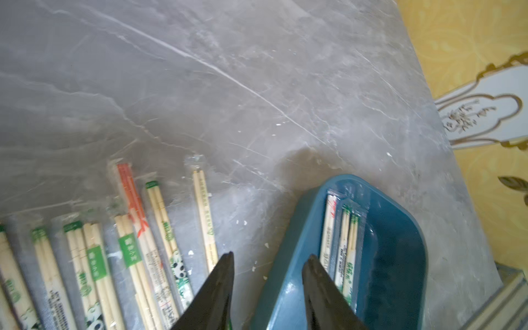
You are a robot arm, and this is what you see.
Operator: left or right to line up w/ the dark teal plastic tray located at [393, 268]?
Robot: right
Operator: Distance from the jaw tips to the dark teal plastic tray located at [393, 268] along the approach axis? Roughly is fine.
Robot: 4 in
